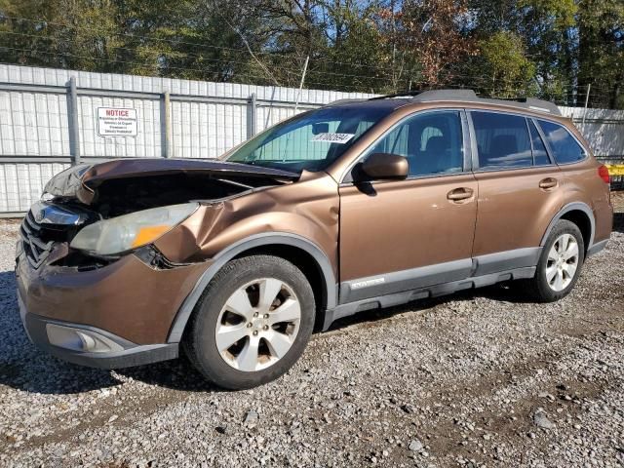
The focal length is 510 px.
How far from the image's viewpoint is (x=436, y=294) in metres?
3.79

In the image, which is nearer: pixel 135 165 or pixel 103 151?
pixel 135 165

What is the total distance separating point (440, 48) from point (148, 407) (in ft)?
54.4

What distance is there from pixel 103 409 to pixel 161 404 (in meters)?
0.30

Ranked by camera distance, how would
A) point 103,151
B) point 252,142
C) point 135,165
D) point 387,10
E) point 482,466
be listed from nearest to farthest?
1. point 482,466
2. point 135,165
3. point 252,142
4. point 103,151
5. point 387,10

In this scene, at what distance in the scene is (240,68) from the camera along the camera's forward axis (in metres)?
19.6

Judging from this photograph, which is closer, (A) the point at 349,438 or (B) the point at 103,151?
(A) the point at 349,438

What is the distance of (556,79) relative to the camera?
20.0 meters

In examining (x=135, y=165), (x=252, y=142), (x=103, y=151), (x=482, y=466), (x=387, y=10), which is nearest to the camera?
(x=482, y=466)

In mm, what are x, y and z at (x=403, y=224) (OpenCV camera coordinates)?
(612, -62, 3430)

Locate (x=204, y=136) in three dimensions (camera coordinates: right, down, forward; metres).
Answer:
(-2.04, -1.86, 9.68)

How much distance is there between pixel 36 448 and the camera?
242 centimetres

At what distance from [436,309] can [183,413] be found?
2.46m

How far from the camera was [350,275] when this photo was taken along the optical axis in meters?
3.28

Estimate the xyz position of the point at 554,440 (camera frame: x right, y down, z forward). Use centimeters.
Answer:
(121, 103, 254)

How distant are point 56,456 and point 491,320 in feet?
10.6

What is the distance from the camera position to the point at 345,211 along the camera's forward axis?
10.5ft

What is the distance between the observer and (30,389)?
9.65 feet

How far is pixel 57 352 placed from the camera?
2641 millimetres

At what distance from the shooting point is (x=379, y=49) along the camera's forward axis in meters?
17.2

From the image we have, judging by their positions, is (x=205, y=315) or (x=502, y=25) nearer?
(x=205, y=315)

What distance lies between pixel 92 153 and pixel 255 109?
313 cm

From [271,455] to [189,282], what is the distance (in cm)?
95
